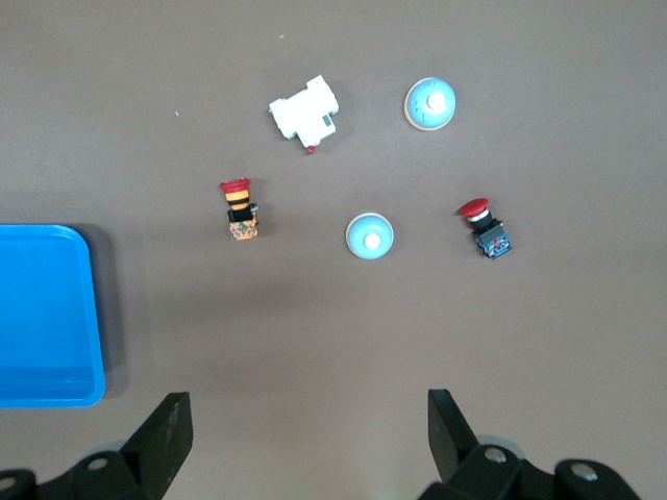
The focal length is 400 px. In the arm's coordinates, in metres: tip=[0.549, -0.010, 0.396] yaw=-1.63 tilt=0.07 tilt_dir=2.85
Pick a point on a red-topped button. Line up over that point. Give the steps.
Red-topped button: pixel (477, 205)
Where the gripper would land: (330, 240)
Offset right in the image ≈ 0.194 m
Offset up in the image ≈ 0.048 m
Image right, in the arm's axes = (cos(yaw), sin(yaw)) = (cos(-1.63), sin(-1.63)) = (-0.059, -0.998)
Image up, in the arm's axes = (-sin(yaw), cos(yaw)) = (0.998, -0.059)
Move = offset right * image right + offset up * image up = 0.194 * (-0.059, -0.998) + 0.048 * (0.998, -0.059) = (0.036, -0.196) m
Target = tip + move = (0.549, -0.010) + (0.036, -0.196) = (0.585, -0.206) m
Length of the move = sqrt(0.036^2 + (-0.196)^2) = 0.199 m
Lined up to begin with (within 0.02 m)? 0.199 >= 0.02, so no
